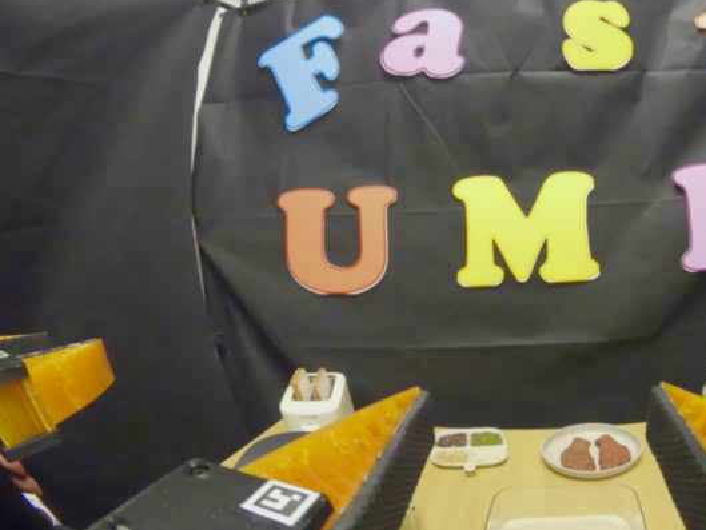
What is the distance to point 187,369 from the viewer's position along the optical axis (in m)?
1.100

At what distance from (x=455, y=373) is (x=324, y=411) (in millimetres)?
418

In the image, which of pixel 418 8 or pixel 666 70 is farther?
pixel 418 8

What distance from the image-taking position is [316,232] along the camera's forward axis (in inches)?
43.56

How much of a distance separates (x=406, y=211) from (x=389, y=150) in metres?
0.185

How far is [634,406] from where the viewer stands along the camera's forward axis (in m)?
0.874

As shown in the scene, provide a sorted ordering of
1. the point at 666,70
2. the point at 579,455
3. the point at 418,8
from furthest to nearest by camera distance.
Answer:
1. the point at 418,8
2. the point at 666,70
3. the point at 579,455

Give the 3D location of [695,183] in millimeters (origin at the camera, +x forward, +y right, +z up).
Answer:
(784, 828, 226)

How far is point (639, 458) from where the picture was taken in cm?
62.0

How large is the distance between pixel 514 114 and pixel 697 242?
1.992 ft

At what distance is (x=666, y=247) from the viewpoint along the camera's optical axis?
828 millimetres

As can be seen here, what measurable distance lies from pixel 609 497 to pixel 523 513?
0.468 ft

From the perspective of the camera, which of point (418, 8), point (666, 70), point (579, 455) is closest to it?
point (579, 455)

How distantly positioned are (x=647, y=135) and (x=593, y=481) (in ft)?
3.075

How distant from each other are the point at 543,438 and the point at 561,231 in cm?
56.9

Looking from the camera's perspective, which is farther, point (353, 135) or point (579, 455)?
point (353, 135)

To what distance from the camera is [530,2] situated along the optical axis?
910mm

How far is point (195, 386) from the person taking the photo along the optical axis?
1103 mm

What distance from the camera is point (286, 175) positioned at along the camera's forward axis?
3.656 ft

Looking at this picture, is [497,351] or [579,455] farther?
[497,351]

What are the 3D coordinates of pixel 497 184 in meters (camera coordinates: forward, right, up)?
(0.998, 0.352, 0.226)

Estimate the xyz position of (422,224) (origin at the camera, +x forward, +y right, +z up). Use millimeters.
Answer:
(1056, 173, 113)

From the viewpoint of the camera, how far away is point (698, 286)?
0.793 meters
